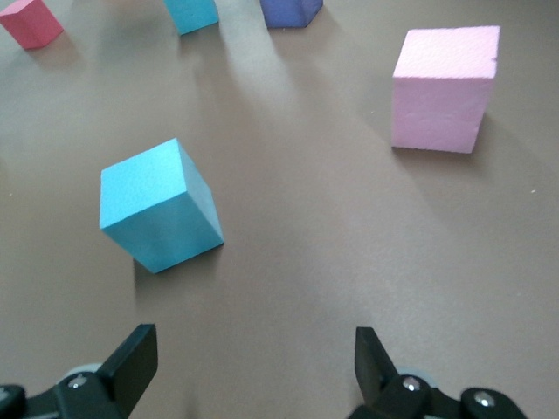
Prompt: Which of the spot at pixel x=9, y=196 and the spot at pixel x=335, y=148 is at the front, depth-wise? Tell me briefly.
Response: The spot at pixel x=335, y=148 is nearer the lens.

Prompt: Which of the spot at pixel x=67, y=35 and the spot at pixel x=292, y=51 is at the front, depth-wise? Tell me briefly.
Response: The spot at pixel x=292, y=51 is nearer the lens.

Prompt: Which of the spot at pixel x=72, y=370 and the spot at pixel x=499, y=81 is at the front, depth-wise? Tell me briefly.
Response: The spot at pixel x=72, y=370 is nearer the lens.

